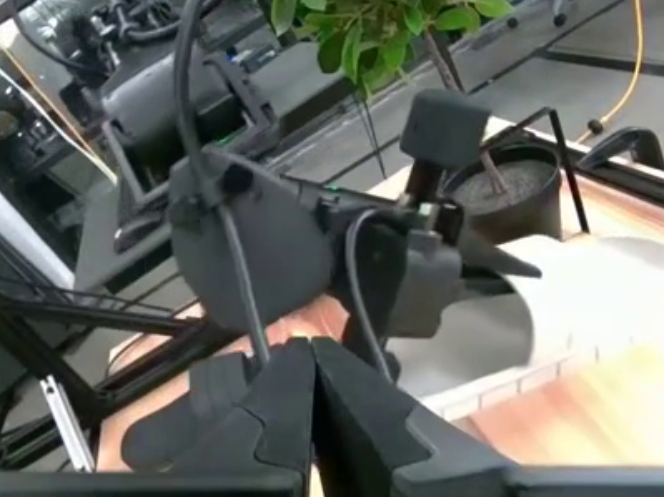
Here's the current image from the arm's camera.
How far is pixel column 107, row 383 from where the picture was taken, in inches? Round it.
Measured from the camera, pixel column 107, row 383 is 32 in away.

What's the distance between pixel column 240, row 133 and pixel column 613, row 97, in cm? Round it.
The estimated distance from pixel column 613, row 97 to pixel column 240, row 133 is 283 cm.

